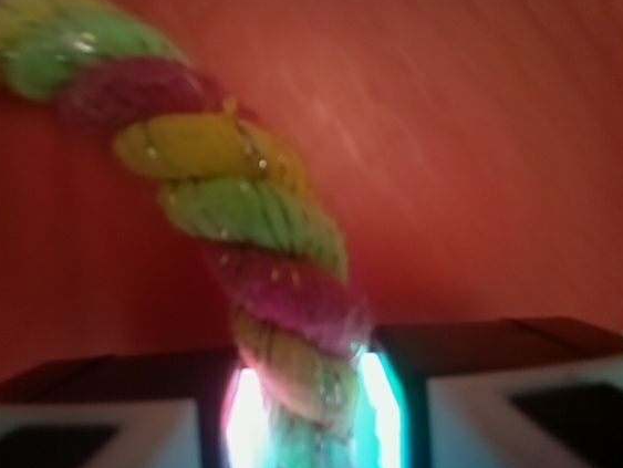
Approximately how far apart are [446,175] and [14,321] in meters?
0.093

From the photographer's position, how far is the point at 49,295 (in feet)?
0.230

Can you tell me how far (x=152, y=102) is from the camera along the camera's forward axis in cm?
6.1

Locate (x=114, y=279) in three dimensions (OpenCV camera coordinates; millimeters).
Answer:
(-39, 9, 71)

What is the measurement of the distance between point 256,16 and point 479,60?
4.4cm

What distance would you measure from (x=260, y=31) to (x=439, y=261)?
5.7 centimetres

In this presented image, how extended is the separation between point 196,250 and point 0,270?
4.0 cm

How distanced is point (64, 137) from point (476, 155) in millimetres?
80

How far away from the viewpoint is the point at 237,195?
0.063 meters

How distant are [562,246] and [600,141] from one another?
2.5 cm

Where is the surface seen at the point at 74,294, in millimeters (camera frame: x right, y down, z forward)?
(-47, 12, 71)

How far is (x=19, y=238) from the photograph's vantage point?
67mm

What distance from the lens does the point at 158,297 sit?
0.072 m

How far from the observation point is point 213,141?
0.061 m

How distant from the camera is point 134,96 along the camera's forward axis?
6.1cm

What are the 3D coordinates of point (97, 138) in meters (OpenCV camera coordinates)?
(-0.039, -0.017, 0.065)

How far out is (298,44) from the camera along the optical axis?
0.066 meters

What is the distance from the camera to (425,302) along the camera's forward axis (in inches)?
3.07
